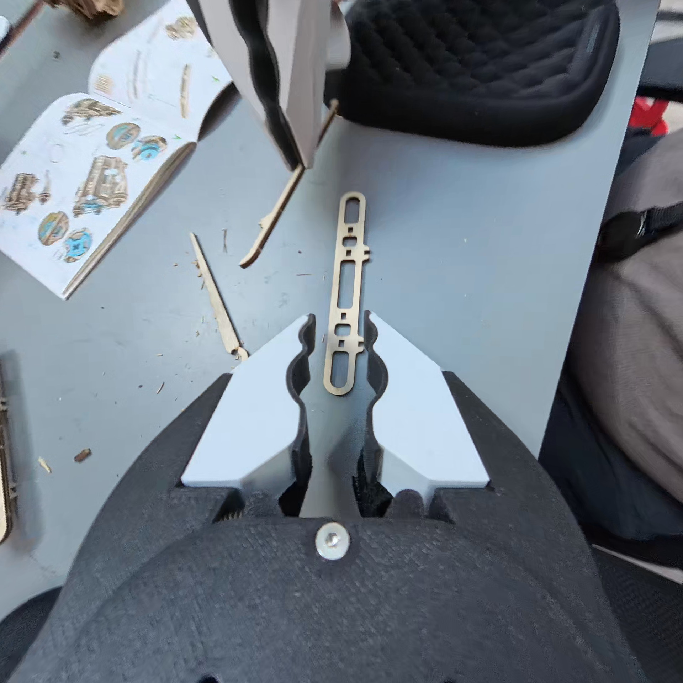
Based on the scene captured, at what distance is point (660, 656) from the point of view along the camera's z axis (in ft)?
0.586

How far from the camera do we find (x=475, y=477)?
0.064 m

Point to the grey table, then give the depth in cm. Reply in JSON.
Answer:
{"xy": [462, 295], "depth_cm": 16.0}

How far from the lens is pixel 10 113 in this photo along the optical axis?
0.903 ft

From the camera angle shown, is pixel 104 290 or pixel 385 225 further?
pixel 104 290

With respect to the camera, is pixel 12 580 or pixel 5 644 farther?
pixel 12 580

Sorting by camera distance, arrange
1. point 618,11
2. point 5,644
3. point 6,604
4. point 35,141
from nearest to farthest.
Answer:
point 5,644
point 6,604
point 618,11
point 35,141

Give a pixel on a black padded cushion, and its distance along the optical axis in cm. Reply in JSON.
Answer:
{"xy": [480, 66], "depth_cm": 17.7}

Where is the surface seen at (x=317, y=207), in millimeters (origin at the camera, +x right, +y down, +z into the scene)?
(-16, -89, 191)

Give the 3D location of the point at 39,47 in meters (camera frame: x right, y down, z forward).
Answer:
(-0.314, -0.305, 0.298)

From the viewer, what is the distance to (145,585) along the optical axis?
0.045m

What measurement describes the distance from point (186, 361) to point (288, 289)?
0.077m

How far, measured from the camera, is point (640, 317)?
19.9 centimetres

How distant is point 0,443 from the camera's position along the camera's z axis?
0.549ft

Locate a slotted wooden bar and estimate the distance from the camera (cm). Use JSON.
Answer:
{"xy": [347, 292], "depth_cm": 17.2}

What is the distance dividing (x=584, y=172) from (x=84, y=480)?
1.118 feet

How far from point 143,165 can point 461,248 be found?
237 mm

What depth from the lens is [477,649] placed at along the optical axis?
0.039 m

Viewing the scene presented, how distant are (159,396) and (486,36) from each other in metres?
0.305

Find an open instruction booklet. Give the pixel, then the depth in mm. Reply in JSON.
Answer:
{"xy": [92, 166], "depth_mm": 224}

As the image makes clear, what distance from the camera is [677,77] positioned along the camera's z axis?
12.08 inches
